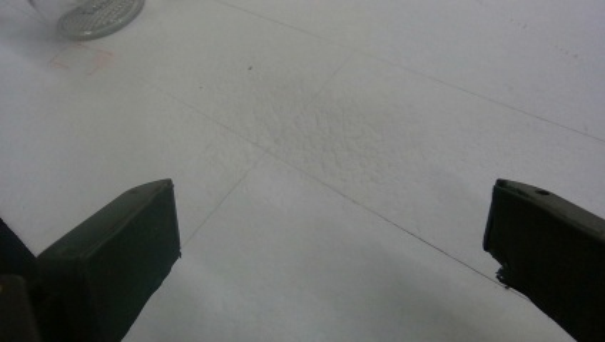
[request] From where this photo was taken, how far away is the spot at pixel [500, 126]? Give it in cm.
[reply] Approx. 16.4 cm
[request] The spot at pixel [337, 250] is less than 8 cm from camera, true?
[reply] No
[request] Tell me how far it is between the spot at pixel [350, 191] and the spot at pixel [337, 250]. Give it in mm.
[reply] Approx. 30 mm
